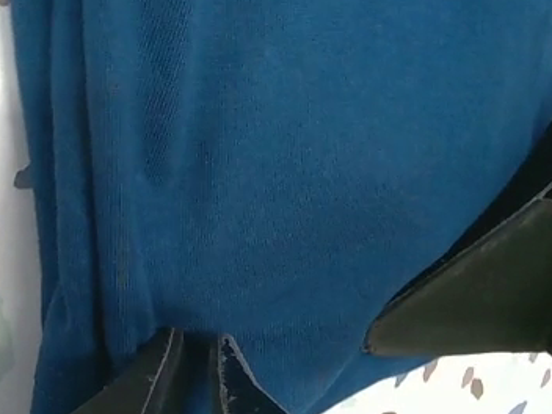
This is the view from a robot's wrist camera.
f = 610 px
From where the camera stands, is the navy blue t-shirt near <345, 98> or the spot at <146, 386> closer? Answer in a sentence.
Between the navy blue t-shirt near <345, 98> and the spot at <146, 386>, the one closer to the camera is the spot at <146, 386>.
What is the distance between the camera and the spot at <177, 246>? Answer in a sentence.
The spot at <177, 246> has a depth from the camera of 14.3 cm.
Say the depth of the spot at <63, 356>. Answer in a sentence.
From the viewpoint of this photo, the spot at <63, 356> is 12.7 cm away.
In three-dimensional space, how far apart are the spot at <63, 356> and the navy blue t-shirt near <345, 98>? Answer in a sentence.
Measured point to point, the spot at <63, 356> and the navy blue t-shirt near <345, 98> are 9.9 cm apart.
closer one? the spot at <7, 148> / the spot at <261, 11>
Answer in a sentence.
In this photo, of the spot at <7, 148> and the spot at <261, 11>, the one closer to the camera is the spot at <7, 148>.
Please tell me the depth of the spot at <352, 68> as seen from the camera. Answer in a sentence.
From the viewpoint of this photo, the spot at <352, 68> is 17.1 cm away.
